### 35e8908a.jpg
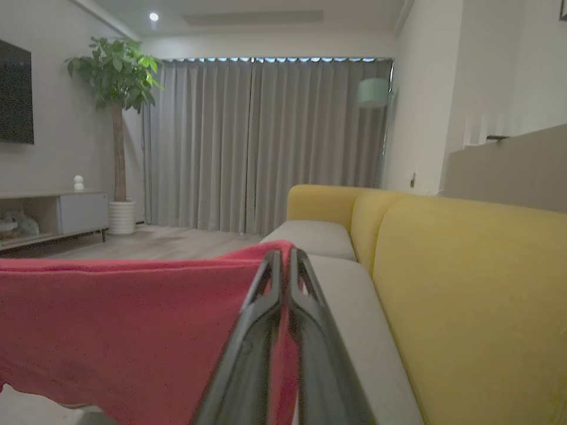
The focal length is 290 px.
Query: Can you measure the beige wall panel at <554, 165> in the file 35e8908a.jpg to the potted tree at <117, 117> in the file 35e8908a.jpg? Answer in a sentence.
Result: The beige wall panel at <554, 165> in the file 35e8908a.jpg and the potted tree at <117, 117> in the file 35e8908a.jpg are 3.38 metres apart.
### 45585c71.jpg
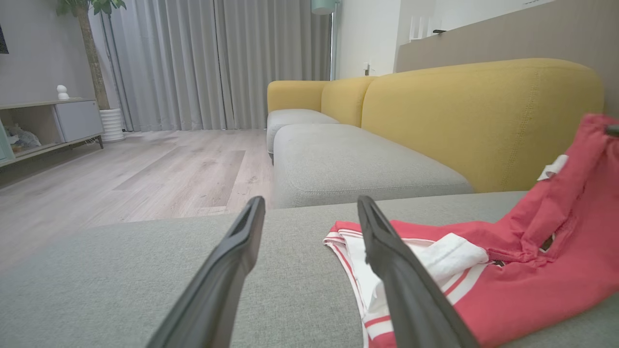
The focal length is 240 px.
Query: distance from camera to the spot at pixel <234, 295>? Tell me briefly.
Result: The spot at pixel <234, 295> sits 0.07 metres from the camera.
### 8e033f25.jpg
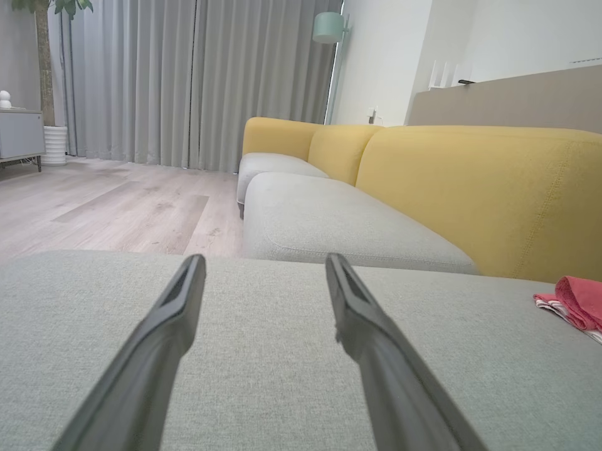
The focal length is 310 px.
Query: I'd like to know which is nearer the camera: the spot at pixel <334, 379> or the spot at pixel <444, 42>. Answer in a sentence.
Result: Comparing how far the spot at pixel <334, 379> and the spot at pixel <444, 42> are from the camera, the nearer is the spot at pixel <334, 379>.
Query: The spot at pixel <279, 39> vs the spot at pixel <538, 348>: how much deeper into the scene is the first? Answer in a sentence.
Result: The range offset of the spot at pixel <279, 39> beyond the spot at pixel <538, 348> is 2.93 metres.
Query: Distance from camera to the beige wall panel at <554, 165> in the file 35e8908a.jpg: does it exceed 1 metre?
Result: No
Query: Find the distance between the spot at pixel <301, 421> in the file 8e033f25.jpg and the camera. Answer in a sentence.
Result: The spot at pixel <301, 421> in the file 8e033f25.jpg is at a depth of 0.22 metres.
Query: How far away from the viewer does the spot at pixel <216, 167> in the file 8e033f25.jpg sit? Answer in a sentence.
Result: The depth of the spot at pixel <216, 167> in the file 8e033f25.jpg is 3.55 metres.
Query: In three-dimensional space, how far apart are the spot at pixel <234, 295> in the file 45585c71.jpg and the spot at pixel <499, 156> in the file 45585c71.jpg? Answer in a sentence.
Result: The real-world distance between the spot at pixel <234, 295> in the file 45585c71.jpg and the spot at pixel <499, 156> in the file 45585c71.jpg is approximately 0.80 metres.
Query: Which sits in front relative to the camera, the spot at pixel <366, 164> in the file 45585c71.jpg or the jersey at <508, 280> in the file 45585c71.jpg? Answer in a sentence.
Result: Between the jersey at <508, 280> in the file 45585c71.jpg and the spot at pixel <366, 164> in the file 45585c71.jpg, the nearer to the camera turns out to be the jersey at <508, 280> in the file 45585c71.jpg.
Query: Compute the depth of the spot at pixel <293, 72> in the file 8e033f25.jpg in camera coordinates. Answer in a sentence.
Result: The spot at pixel <293, 72> in the file 8e033f25.jpg appears at a camera distance of 3.41 metres.
